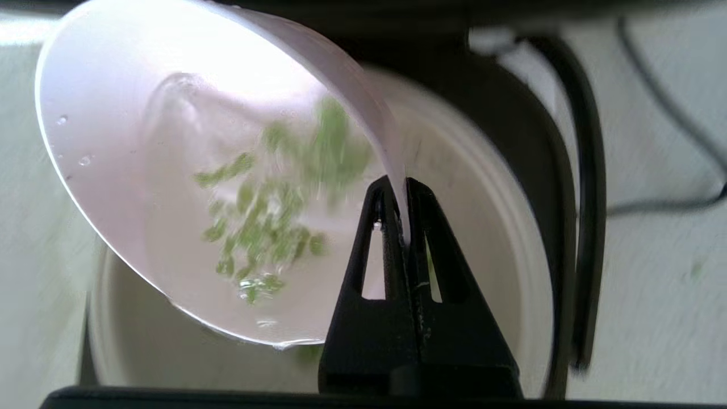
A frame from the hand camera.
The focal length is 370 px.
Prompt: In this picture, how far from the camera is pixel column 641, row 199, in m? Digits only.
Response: 0.301

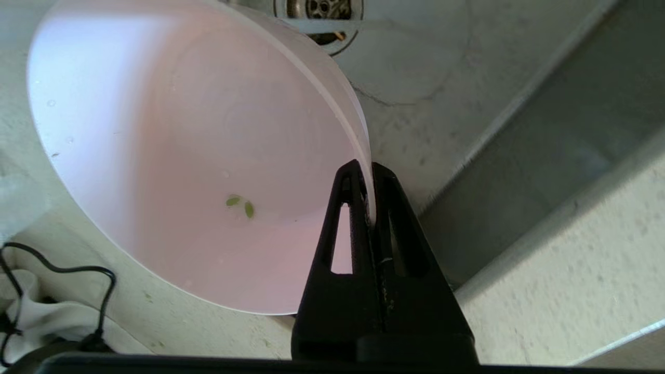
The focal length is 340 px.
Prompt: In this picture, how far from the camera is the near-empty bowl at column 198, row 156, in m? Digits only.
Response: 0.202

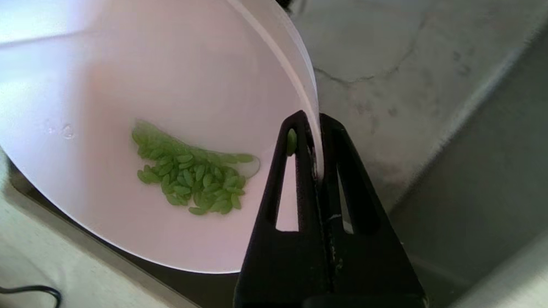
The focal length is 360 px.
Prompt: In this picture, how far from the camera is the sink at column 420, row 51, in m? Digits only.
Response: 0.357

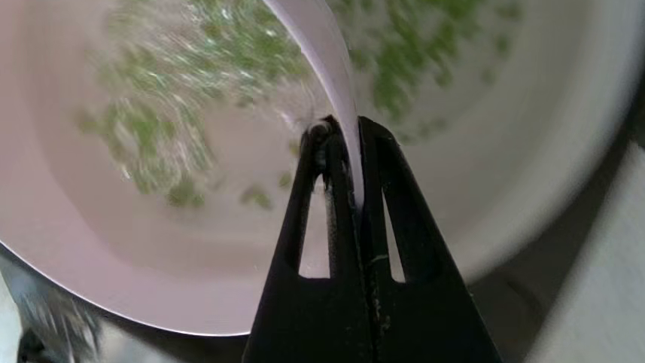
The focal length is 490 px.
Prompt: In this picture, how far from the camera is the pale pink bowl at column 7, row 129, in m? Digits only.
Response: 0.186

